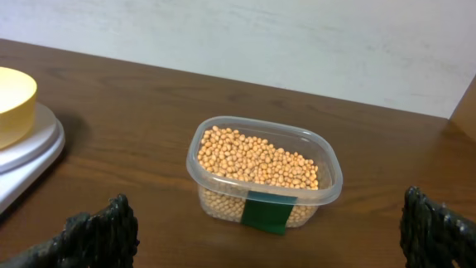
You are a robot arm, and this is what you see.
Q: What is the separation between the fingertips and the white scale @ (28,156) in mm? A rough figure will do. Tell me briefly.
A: About 289 mm straight-line.
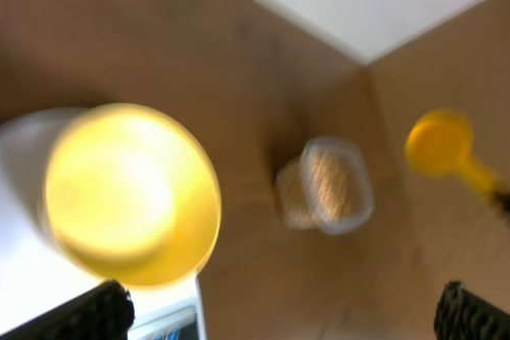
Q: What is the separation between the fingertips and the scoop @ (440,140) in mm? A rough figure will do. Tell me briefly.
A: About 340 mm straight-line.
